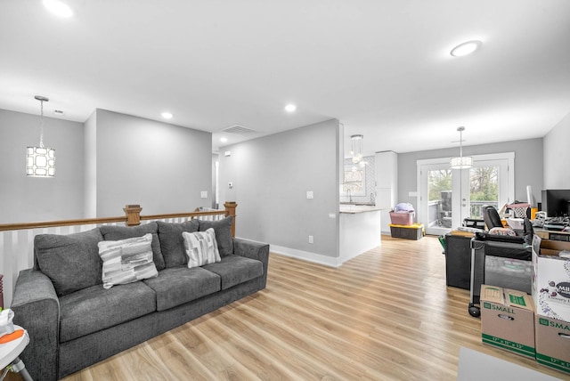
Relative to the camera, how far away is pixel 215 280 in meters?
2.53

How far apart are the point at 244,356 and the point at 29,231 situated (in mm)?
2286

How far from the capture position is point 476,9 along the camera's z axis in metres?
1.67

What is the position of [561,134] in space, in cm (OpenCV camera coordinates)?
(473, -95, 411)

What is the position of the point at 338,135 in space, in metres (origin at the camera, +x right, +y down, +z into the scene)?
(0.98, -0.99, 4.35)

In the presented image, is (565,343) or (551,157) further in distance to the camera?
(551,157)

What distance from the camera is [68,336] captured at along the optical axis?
1.68 m

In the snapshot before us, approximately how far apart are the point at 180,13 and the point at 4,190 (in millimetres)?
4360

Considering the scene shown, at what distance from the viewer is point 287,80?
2803 mm

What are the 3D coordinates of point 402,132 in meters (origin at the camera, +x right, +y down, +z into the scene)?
(2.51, -1.25, 5.14)

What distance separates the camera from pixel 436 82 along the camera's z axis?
282 cm

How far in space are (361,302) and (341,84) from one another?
263 cm

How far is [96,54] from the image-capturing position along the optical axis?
2.29 meters

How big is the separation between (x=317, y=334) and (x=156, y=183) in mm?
3752

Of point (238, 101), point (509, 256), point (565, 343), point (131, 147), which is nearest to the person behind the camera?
point (565, 343)

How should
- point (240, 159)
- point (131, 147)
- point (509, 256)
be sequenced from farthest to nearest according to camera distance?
1. point (240, 159)
2. point (131, 147)
3. point (509, 256)

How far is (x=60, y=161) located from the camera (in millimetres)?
4293

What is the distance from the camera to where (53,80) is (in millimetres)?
2836

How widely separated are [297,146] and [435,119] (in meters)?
2.54

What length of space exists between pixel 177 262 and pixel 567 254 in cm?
358

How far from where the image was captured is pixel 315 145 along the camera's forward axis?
14.9 feet

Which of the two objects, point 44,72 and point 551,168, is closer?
point 44,72

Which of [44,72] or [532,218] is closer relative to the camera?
[44,72]
